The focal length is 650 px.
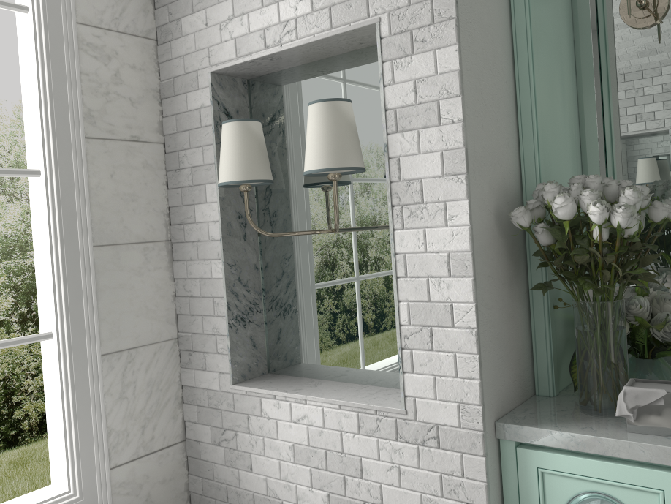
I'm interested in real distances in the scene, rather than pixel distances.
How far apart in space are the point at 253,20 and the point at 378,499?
1536mm

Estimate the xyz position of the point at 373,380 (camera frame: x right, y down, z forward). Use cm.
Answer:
(12, 42, 212)

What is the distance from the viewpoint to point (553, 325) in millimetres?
1964

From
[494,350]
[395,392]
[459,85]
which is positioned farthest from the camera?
[395,392]

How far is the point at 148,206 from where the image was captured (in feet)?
7.64

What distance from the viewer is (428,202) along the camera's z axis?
1748mm

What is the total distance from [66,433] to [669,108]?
2.19 metres

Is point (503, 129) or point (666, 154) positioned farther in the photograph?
point (666, 154)

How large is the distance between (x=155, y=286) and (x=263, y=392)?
57cm

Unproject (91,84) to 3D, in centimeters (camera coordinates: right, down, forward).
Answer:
(-83, -57, 216)

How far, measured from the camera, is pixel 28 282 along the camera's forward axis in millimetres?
7141

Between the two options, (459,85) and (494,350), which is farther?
(494,350)

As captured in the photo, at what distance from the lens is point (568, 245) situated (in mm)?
1773

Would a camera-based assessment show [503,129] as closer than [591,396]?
No

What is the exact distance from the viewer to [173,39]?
233 cm

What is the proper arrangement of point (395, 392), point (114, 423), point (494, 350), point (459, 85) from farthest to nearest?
point (114, 423), point (395, 392), point (494, 350), point (459, 85)

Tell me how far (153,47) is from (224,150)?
24.5 inches

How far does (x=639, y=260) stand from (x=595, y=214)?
0.19 meters

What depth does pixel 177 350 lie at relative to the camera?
2.42 m

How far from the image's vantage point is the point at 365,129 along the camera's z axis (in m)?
2.07

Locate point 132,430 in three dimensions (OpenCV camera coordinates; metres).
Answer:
(-0.71, 0.62, 2.26)

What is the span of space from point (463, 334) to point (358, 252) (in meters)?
0.53

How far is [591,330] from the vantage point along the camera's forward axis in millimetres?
1732
